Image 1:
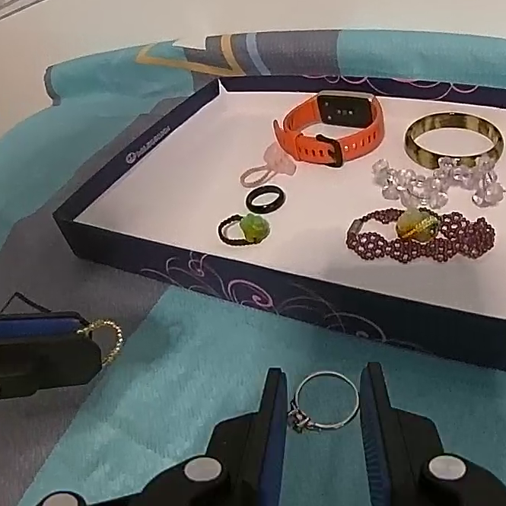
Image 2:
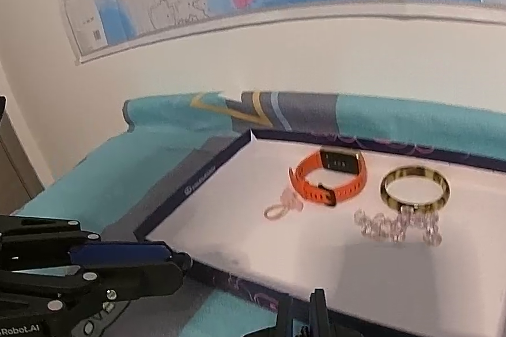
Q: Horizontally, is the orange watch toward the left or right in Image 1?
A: right
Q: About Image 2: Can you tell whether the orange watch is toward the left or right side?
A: right
